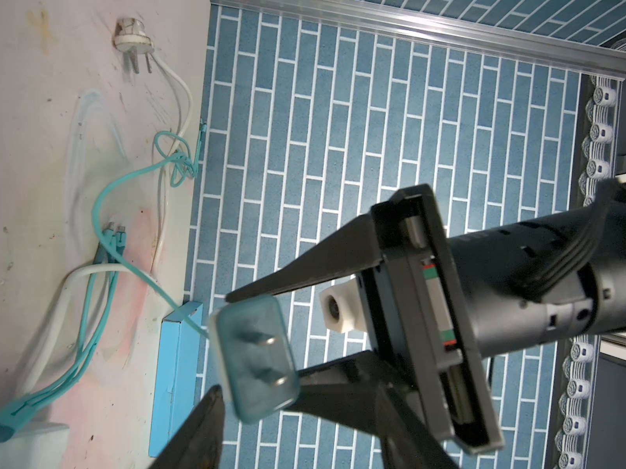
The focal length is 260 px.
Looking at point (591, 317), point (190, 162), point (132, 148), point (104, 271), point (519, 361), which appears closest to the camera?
point (591, 317)

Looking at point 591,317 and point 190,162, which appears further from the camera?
point 190,162

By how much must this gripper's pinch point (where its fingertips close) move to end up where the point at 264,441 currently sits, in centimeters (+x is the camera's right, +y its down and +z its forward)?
(-9.5, 34.4, 43.0)

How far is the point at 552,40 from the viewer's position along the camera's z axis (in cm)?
60.7

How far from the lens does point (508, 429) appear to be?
626 mm

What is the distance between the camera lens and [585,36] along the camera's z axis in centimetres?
59.4

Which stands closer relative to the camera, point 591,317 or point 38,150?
point 591,317

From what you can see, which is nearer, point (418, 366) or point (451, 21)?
point (418, 366)

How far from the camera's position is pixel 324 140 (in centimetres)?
56.2

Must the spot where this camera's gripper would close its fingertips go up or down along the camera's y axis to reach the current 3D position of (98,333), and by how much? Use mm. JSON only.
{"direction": "down", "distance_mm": 29}

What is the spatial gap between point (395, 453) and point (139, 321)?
0.352m

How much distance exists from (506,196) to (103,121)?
74.1 cm

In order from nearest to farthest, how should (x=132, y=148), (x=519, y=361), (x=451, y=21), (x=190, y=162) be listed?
(x=132, y=148), (x=190, y=162), (x=451, y=21), (x=519, y=361)

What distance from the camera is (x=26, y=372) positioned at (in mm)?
163

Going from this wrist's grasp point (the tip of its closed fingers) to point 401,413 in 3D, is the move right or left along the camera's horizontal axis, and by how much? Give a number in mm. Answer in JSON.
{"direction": "right", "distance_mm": 32}

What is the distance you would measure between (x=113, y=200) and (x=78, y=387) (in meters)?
0.161

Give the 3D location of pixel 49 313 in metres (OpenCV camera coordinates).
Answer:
(-0.196, 0.054, 0.180)

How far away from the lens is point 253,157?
0.538 m

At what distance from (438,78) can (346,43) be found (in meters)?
0.212

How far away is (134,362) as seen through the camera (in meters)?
0.319

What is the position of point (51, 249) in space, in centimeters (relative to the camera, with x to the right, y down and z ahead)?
(-18.9, 1.0, 17.7)

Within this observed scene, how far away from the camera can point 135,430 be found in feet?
1.102

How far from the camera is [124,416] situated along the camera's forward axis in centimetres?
30.5

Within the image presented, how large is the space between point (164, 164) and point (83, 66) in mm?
156

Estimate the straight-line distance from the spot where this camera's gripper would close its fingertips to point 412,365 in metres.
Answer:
0.047

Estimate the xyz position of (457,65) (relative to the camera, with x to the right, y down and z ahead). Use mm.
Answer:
(314, -344, 611)

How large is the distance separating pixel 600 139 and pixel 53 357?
1029 mm
